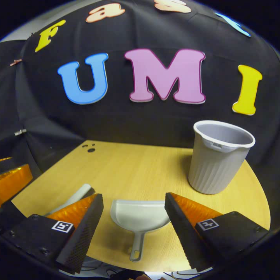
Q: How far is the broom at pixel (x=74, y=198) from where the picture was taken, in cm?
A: ~32.1 centimeters.
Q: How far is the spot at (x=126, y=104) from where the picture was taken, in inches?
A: ~23.6 inches.
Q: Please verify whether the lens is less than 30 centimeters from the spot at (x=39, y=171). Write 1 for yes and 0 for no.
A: 0
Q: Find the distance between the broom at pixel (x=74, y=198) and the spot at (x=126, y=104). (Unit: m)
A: ~0.519 meters.
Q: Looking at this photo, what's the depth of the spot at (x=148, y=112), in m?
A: ~0.606 meters.
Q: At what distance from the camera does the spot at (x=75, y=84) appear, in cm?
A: ~54.7 centimeters.
